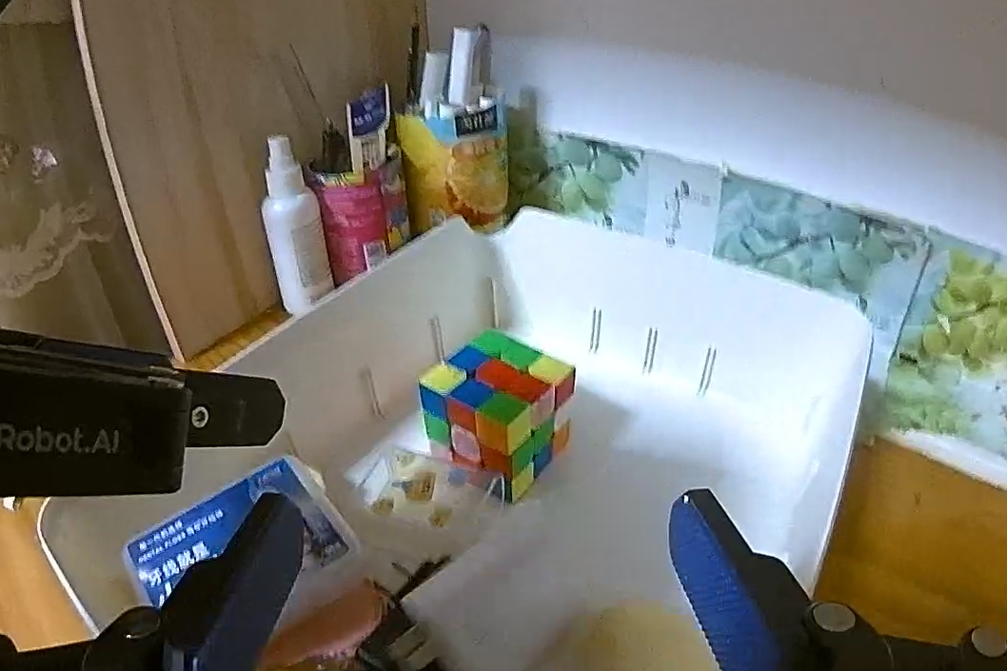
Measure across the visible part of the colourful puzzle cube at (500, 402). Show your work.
Real size ≈ 6.5 cm
Edge pixels: (461, 461), (536, 350)
Size in the image = √((536 − 461)² + (461 − 350)²) = 134 px
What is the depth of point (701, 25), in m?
0.333
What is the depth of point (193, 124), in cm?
33.2
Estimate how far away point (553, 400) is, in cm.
27.6
